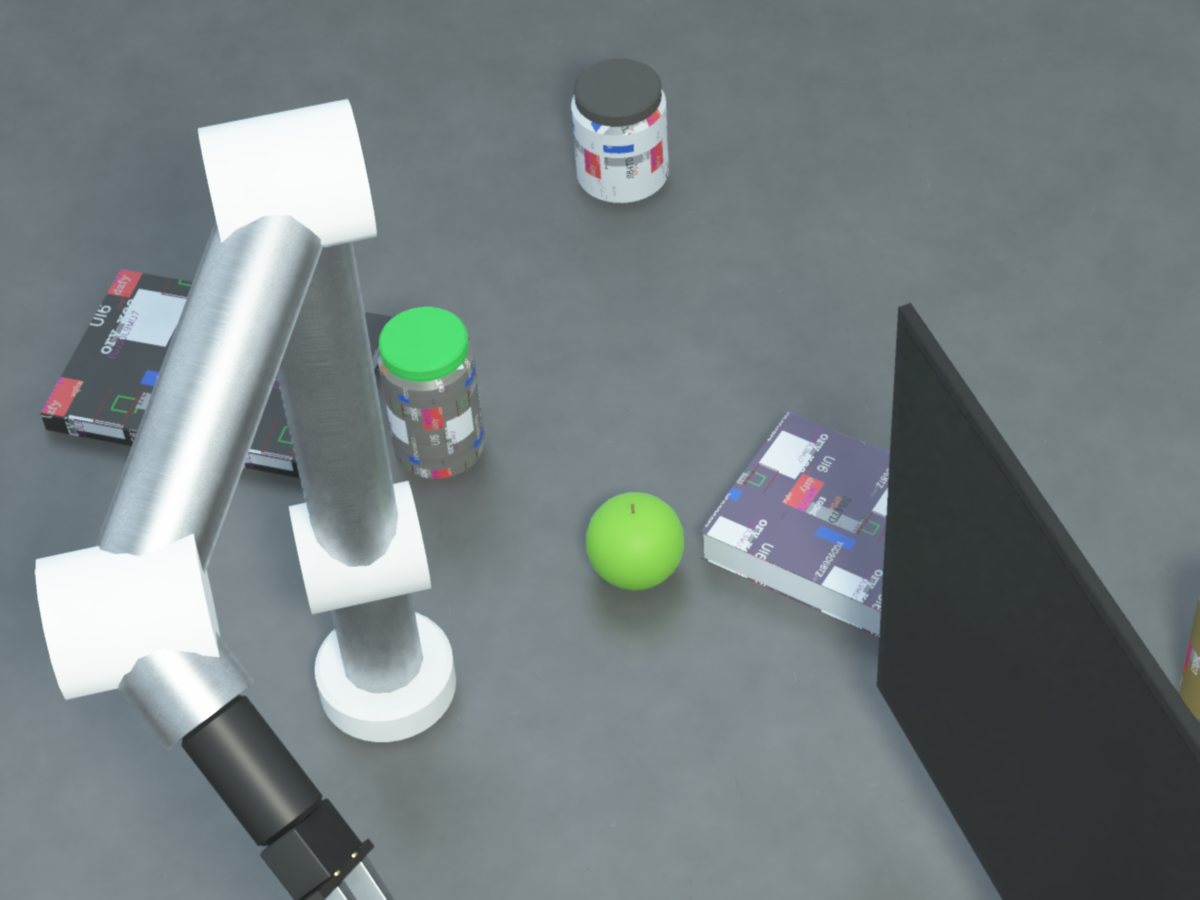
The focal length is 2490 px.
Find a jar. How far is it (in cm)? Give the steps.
Pixel: (620, 130)
Edge pixels: (615, 59), (624, 202)
Size in pixels = sqrt((624 - 615)^2 + (202 - 59)^2) = 143 px
Actual size ≈ 12.3 cm
Distance from the camera = focal length * actual size / size in pixels = 2490 * 12.3 / 143 = 214.2 cm
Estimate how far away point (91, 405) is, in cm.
202.6
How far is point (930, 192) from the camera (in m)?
2.165
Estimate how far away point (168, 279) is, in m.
2.115
